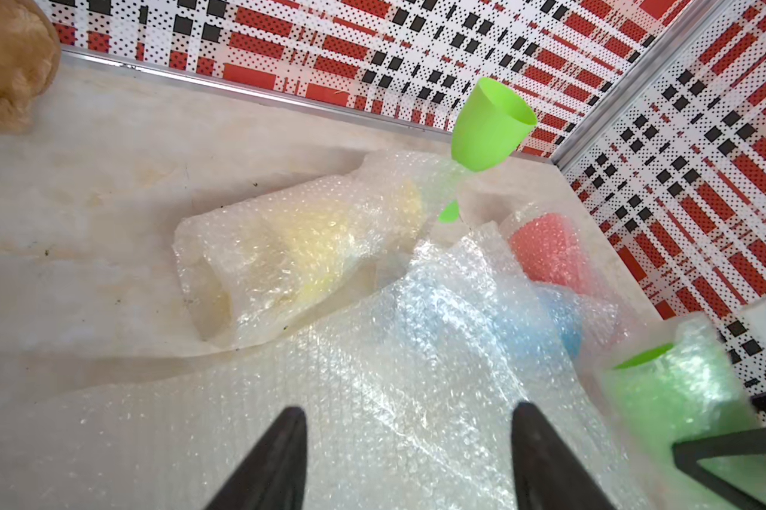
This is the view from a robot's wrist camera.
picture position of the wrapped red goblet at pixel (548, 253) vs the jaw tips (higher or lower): higher
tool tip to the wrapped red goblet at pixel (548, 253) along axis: 35 cm
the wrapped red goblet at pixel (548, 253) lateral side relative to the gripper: right
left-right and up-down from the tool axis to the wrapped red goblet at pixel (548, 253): right: 17 cm; down: 19 cm
